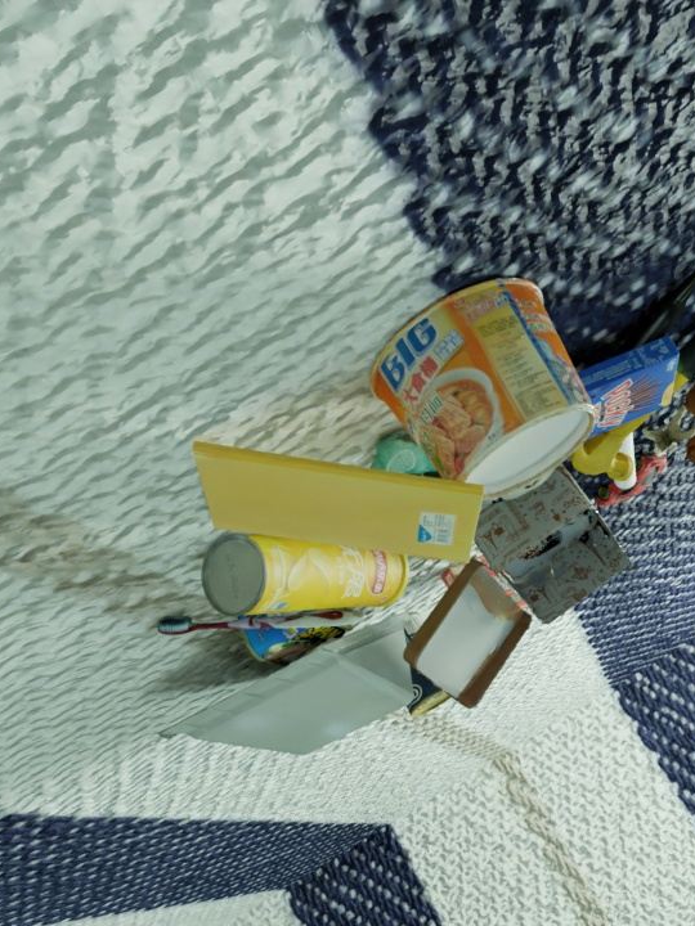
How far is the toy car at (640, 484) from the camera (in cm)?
144.4
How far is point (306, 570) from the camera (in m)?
1.025
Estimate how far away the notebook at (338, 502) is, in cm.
88.6
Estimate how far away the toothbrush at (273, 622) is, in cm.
109.4
